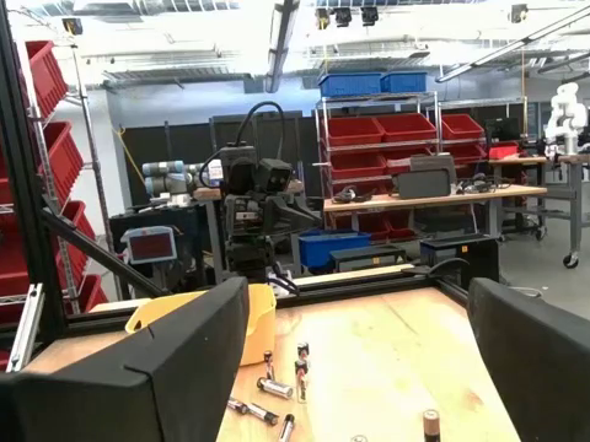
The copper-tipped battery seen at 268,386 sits forty-three centimetres from the gripper's fingertips.
